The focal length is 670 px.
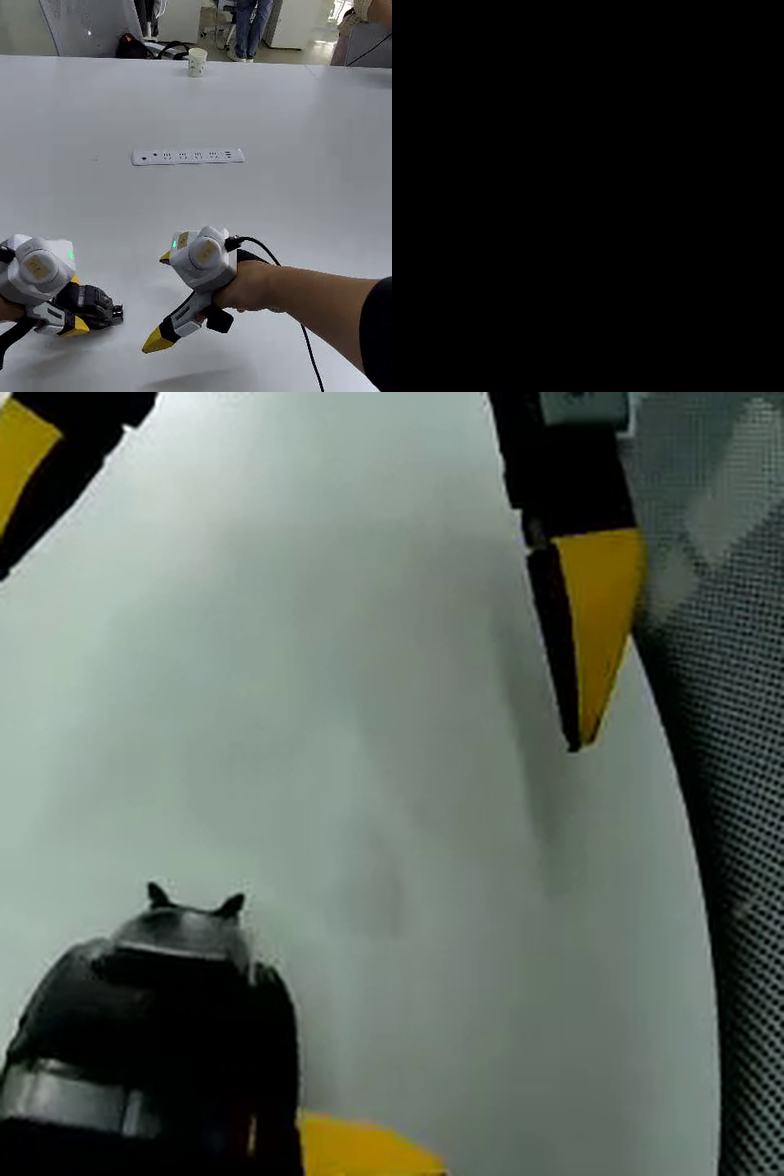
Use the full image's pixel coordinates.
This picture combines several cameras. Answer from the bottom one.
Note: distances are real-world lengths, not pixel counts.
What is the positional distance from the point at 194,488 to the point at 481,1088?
0.27 metres

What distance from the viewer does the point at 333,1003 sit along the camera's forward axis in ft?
0.58

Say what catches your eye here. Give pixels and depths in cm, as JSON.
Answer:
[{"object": "tape measure", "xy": [131, 1151], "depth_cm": 6.7}]

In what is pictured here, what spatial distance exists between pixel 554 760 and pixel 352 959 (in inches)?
4.32

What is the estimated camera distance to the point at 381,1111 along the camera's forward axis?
165mm

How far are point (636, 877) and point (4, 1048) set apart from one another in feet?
0.69

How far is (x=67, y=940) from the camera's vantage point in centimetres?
16.3

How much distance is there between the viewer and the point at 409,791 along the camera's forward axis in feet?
0.72

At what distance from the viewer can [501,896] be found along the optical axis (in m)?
0.21

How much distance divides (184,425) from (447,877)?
10.79 inches

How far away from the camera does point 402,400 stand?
0.39 metres

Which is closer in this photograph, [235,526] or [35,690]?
[35,690]

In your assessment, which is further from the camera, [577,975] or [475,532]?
[475,532]

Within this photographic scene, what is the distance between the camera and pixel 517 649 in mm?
270

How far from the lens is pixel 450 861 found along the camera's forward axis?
0.21 meters

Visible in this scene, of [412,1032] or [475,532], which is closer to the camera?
[412,1032]

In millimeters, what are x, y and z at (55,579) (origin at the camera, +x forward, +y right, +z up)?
(232, -127, 84)

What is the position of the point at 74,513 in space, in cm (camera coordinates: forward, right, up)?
(25.7, -13.2, 12.4)
